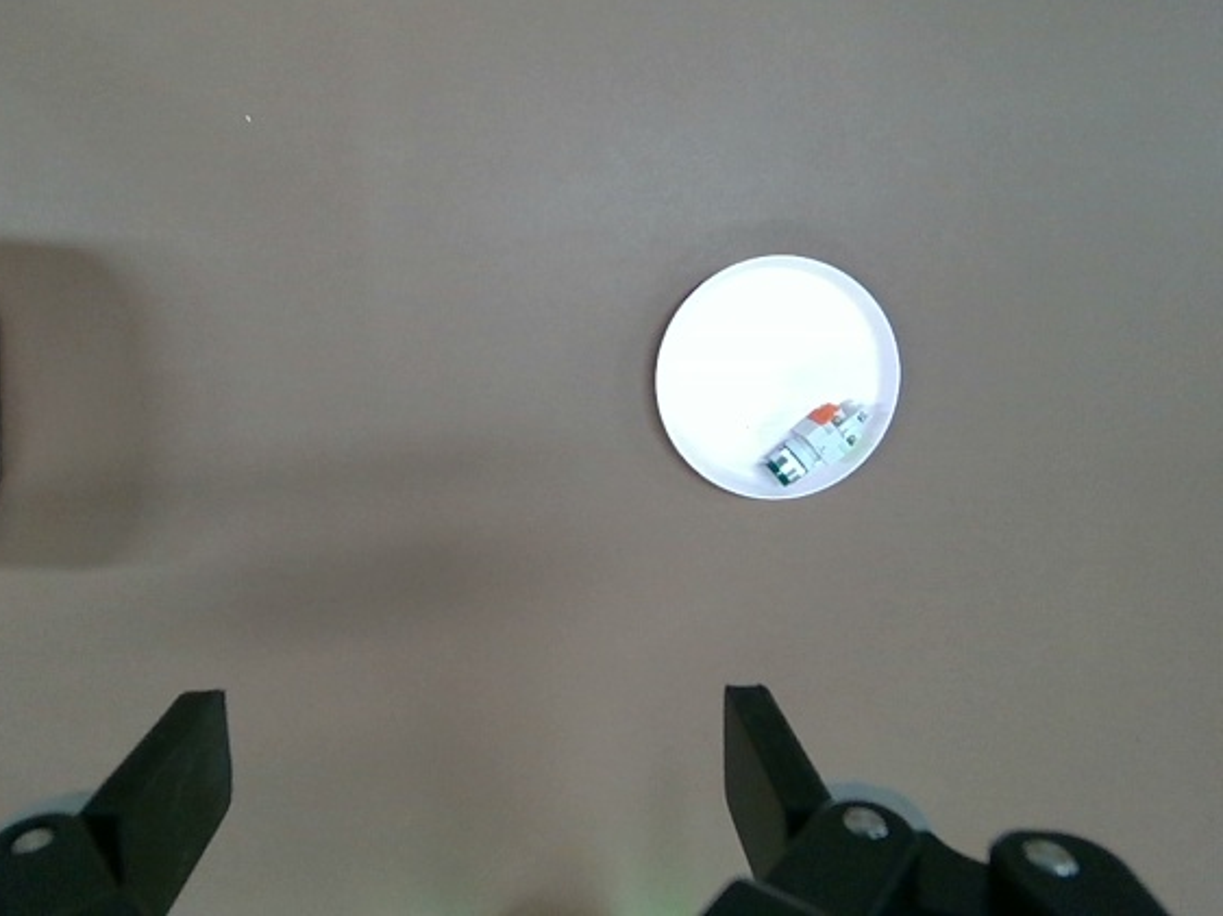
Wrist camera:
The camera is separated from the white plate @ (780, 338) by 64.3 cm.
The white plate @ (780, 338) measures 18.5 cm across.
